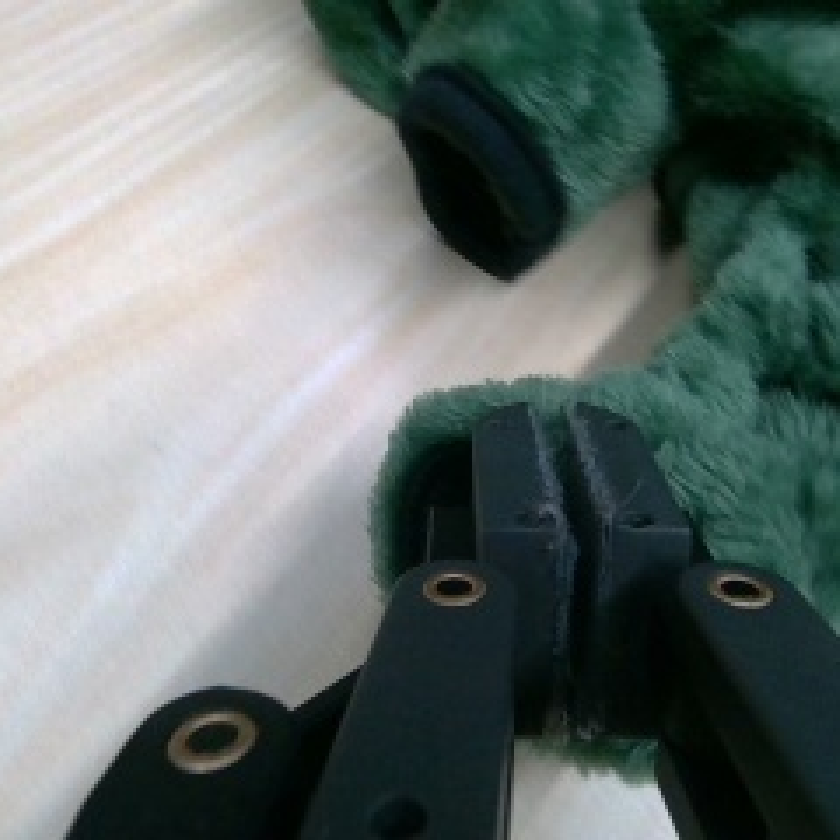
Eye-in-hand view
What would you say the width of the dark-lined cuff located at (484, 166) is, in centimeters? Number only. 4.1
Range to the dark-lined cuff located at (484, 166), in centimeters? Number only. 14.1
